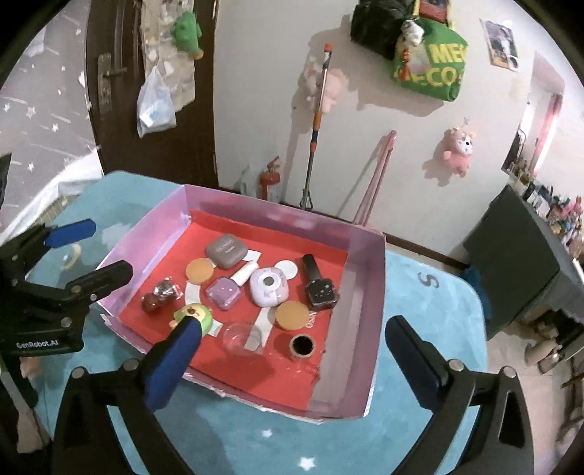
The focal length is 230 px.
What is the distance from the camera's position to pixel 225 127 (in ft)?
3.977

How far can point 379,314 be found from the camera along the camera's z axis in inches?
7.99

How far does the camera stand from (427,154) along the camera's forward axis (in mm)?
936

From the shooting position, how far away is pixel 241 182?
1402 mm

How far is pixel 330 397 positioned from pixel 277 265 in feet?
0.606

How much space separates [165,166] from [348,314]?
1.157 meters

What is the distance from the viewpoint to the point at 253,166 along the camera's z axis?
135.6cm

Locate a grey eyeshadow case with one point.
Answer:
(226, 251)

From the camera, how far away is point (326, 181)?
1275 millimetres

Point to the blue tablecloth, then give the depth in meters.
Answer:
[431, 292], 0.302 meters

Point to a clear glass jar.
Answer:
(243, 340)

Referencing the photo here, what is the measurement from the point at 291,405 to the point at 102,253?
0.379 meters

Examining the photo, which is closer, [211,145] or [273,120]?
[273,120]

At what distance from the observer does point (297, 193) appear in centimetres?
140.8

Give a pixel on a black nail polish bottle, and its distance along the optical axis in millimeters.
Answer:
(318,283), 268 millimeters

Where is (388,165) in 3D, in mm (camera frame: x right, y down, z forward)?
(519, -479, 1071)

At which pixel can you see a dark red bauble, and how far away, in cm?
(150, 301), 22.2 cm

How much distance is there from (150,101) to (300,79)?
72.9 cm

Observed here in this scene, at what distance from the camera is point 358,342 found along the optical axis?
23.5 centimetres

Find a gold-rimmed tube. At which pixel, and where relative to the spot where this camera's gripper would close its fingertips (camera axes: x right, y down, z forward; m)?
(302, 345), offset (0.009, 0.058, 0.086)

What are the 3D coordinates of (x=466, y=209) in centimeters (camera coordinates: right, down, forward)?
(105.6, -26.9, 103.6)

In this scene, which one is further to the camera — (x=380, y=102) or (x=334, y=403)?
(x=380, y=102)

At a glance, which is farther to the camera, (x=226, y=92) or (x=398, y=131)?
(x=226, y=92)
